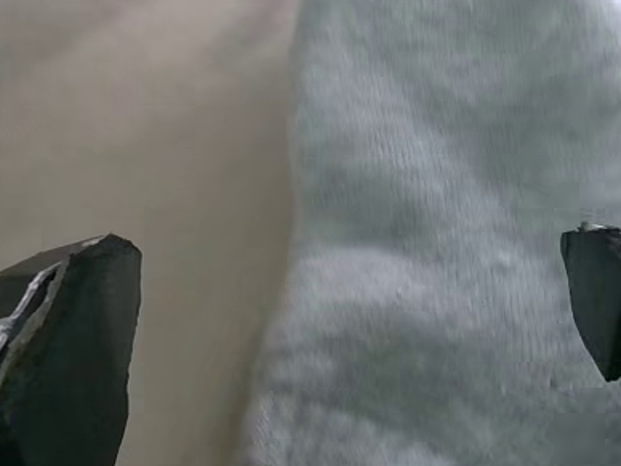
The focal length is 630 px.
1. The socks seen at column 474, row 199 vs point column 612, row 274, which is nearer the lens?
point column 612, row 274
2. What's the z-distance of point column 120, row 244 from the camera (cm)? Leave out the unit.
9.5
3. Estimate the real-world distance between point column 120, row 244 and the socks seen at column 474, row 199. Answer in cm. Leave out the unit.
7.2
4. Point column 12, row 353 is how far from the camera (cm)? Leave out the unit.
6.5
